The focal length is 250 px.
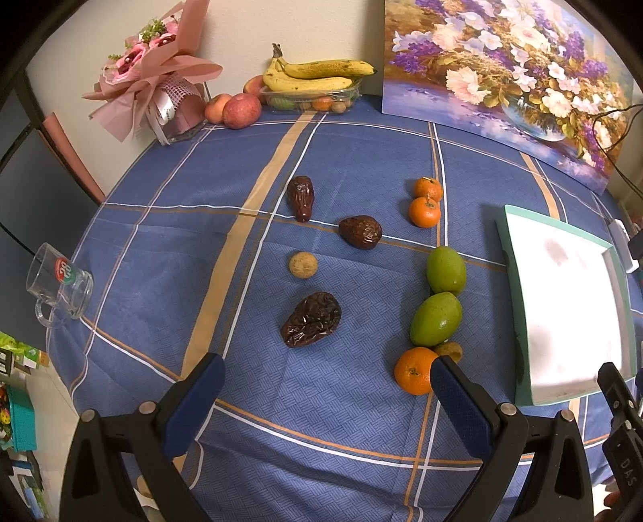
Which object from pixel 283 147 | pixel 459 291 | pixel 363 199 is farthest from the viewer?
pixel 283 147

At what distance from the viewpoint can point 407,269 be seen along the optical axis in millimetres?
236

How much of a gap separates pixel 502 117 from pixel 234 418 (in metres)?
0.60

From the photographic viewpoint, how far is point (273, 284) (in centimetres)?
24.0

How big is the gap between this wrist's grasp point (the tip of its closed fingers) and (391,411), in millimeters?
105

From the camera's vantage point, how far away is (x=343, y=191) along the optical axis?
28.4 centimetres

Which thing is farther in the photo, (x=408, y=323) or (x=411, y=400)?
(x=408, y=323)

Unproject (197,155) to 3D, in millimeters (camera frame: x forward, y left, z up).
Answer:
(359, 229, 228)

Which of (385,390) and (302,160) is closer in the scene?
(385,390)

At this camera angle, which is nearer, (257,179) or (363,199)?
(363,199)

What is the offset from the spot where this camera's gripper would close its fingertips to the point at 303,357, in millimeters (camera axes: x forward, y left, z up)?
(78, 19, -30)

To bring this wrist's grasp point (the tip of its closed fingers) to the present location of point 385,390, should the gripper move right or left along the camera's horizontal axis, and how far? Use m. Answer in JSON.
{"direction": "right", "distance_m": 0.051}

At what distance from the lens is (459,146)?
1.045 feet

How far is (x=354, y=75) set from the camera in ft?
1.07

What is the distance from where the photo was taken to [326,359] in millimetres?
206

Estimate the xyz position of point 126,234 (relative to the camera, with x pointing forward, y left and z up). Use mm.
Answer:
(297, 320, 77)

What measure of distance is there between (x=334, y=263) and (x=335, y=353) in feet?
0.29

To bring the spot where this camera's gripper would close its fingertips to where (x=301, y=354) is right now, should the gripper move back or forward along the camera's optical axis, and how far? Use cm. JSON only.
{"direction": "forward", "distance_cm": 7.9}

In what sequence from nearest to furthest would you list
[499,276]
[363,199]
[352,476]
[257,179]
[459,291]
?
1. [352,476]
2. [459,291]
3. [499,276]
4. [363,199]
5. [257,179]

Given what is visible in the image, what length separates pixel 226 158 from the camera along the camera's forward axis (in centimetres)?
34.0

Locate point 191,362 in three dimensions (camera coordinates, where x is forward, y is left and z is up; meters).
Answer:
(0.210, 0.132, -0.080)

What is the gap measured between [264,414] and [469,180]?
0.38 m

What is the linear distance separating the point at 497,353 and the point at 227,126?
0.55 metres

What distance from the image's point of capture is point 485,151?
31.5 cm

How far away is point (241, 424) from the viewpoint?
184 mm

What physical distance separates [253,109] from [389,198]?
0.31m

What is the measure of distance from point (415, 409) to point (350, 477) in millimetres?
81
